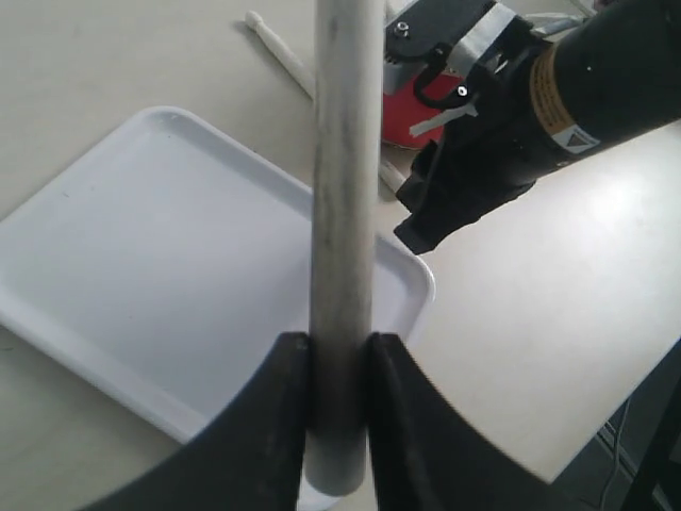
lens-to-spot at pixel (102,100) distance: 40.5 centimetres
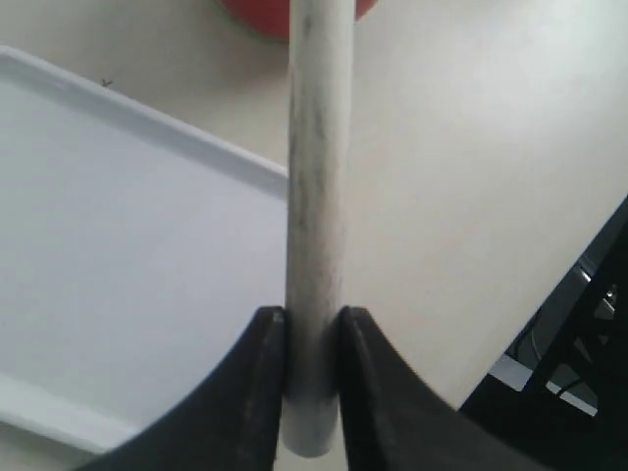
lens-to-spot at pixel (157,276) distance: 29.8 centimetres
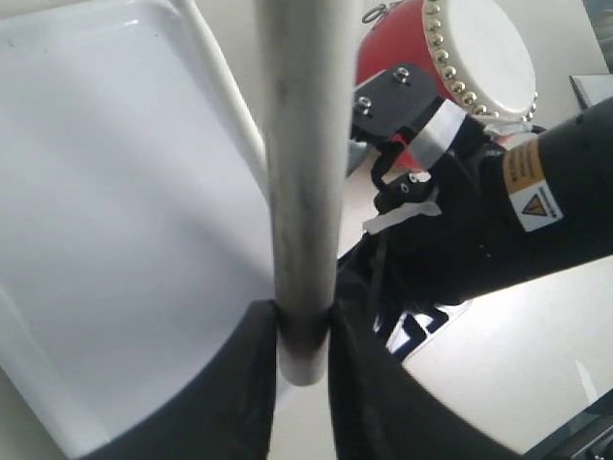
lens-to-spot at pixel (387,125) distance: 20.7 centimetres
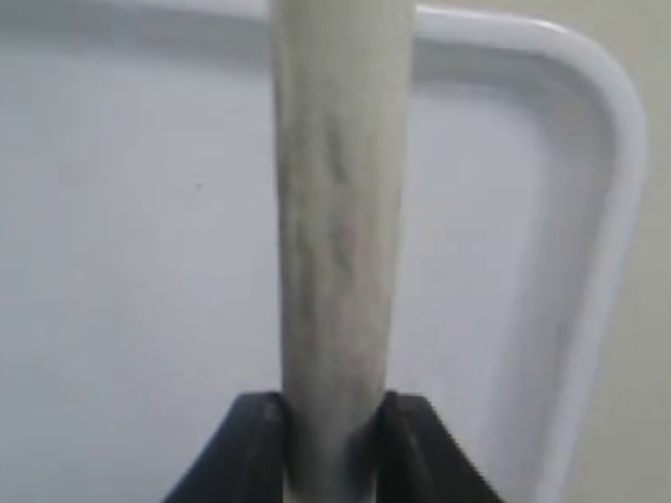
lens-to-spot at pixel (28,390) distance: 19.8 centimetres
